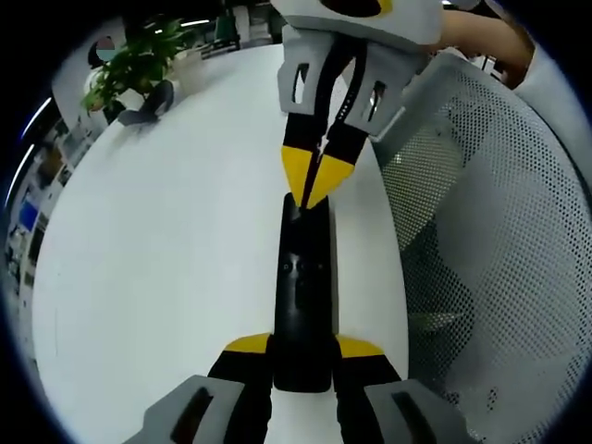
1. Any idea how far point (260, 354) is from point (196, 109) (millimetres)?
450
2. Estimate how far from the lens point (166, 310) is. Use millimetres.
134
3. Estimate the camera's range to point (262, 188). Use millimetres.
187
4. Point (260, 354) closer than 60 millimeters to the lens? Reply YES or NO.
NO
5. How much depth separates point (381, 178) from point (196, 109) (millimetres)?
112
6. How far does point (381, 178) sit from point (296, 256) (millimetres)?
128
7. Looking at this photo, what's the depth of point (211, 274) (millimetres)?
150
8. From where this photo was taken, how far away is point (296, 256) (millimetres)?
133
